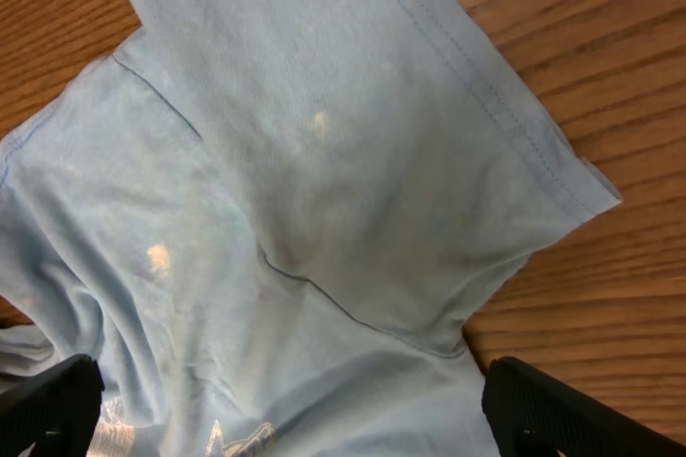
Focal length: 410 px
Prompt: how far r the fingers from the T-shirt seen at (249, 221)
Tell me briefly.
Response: My estimate: 10.9 cm.

